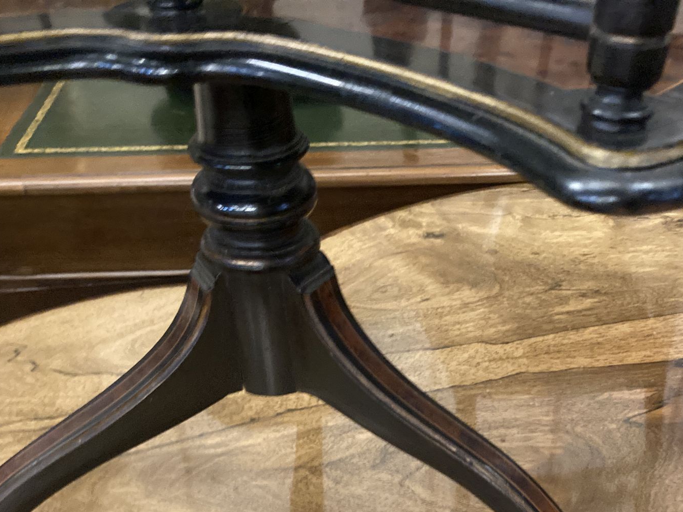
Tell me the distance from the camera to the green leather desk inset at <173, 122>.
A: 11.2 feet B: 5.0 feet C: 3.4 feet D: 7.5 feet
B
